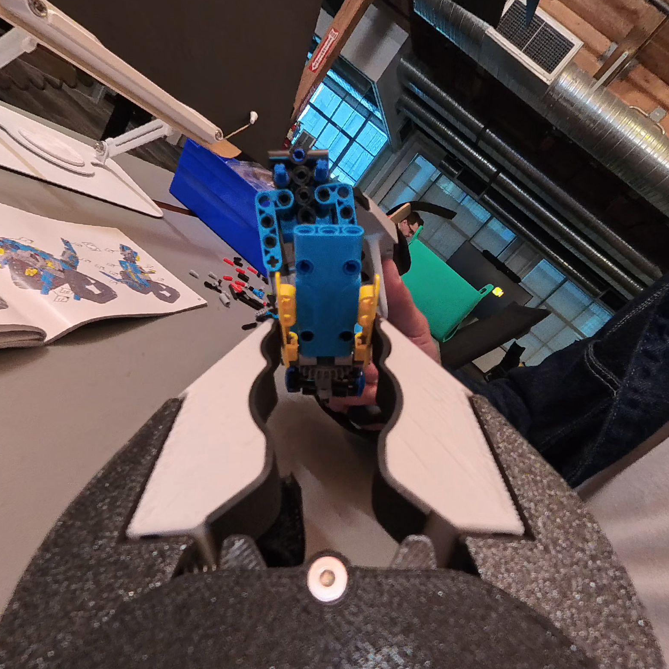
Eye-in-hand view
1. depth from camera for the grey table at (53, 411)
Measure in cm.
17.7 centimeters.
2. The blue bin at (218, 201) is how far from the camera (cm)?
58.6 centimeters.
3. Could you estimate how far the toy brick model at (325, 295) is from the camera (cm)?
12.7 centimeters.
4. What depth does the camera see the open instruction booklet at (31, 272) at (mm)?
224 millimeters.
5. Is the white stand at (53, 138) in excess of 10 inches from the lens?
Yes.
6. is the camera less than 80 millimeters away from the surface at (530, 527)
Yes.
